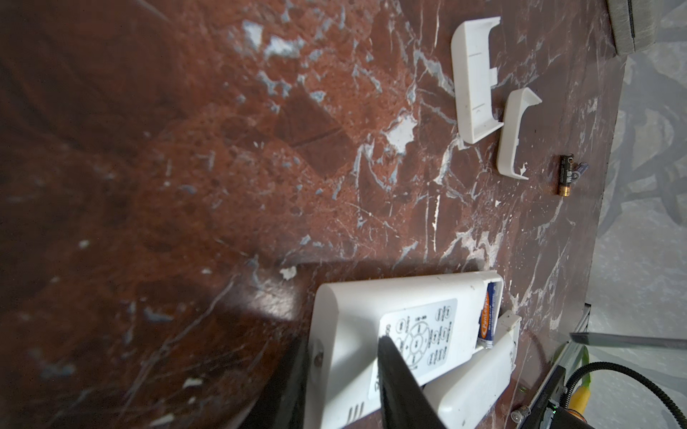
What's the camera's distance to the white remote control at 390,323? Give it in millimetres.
Its depth is about 100 millimetres.

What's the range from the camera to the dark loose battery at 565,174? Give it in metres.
The dark loose battery at 565,174 sits about 0.263 metres away.

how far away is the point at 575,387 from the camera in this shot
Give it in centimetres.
Approximately 44.6 centimetres.

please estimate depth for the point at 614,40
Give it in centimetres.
It's about 33.1 centimetres away.

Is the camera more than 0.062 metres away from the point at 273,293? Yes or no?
Yes.

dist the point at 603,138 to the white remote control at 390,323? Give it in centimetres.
Approximately 50.5 centimetres.

